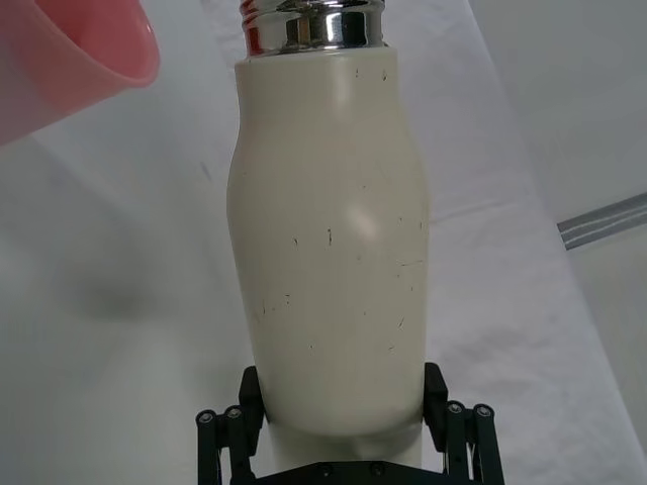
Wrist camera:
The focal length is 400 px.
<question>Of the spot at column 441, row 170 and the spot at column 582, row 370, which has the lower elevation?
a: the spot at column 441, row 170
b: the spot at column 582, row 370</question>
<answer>a</answer>
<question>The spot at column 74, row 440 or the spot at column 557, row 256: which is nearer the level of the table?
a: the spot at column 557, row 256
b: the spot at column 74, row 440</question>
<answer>b</answer>
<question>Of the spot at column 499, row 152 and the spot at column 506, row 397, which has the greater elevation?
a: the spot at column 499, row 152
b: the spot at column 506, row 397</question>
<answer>a</answer>
